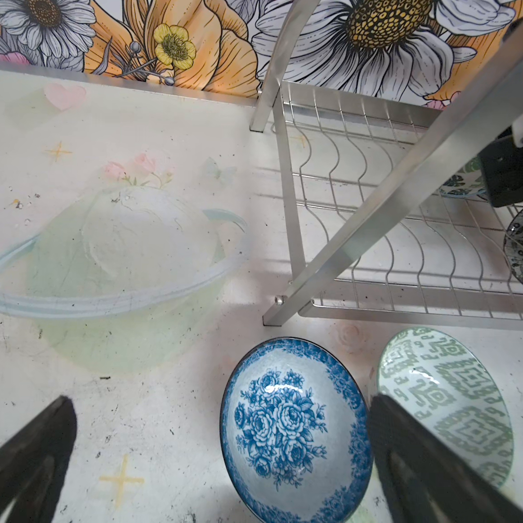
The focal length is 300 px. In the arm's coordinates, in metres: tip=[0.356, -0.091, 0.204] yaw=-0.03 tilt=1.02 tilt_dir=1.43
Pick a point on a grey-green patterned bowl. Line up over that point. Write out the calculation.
Grey-green patterned bowl: pixel (431, 373)
Spot straight below the gripper: (182, 431)
Error right in the picture: about 0.240 m
Error up in the picture: about 0.043 m
Picture right, in the arm's axes = (cos(yaw), sin(yaw)) = (cos(-0.03), sin(-0.03)) = (1.000, -0.030)
Picture up, in the arm's axes = (-sin(yaw), cos(yaw)) = (0.030, 1.000)
Move = error right * picture right + error up * picture up = 0.240 * (1.000, -0.030) + 0.043 * (0.030, 1.000) = (0.241, 0.036) m
New position = tip + move = (0.356, -0.091) + (0.241, 0.036) = (0.597, -0.055) m
Distance to move = sqrt(0.241^2 + 0.036^2) = 0.244 m
Lined up already (within 0.02 m)? 0.244 >= 0.02, so no
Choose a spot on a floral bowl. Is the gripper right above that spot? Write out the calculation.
Floral bowl: pixel (293, 409)
Spot straight below the gripper: (182, 431)
Error right in the picture: about 0.098 m
Error up in the picture: about 0.015 m
Picture right, in the arm's axes = (cos(yaw), sin(yaw)) = (cos(-0.03), sin(-0.03)) = (1.000, -0.030)
Picture up, in the arm's axes = (-sin(yaw), cos(yaw)) = (0.030, 1.000)
Move = error right * picture right + error up * picture up = 0.098 * (1.000, -0.030) + 0.015 * (0.030, 1.000) = (0.098, 0.012) m
New position = tip + move = (0.356, -0.091) + (0.098, 0.012) = (0.454, -0.079) m
Distance to move = sqrt(0.098^2 + 0.012^2) = 0.099 m
Lined up (within 0.02 m)? 0.099 >= 0.02, so no
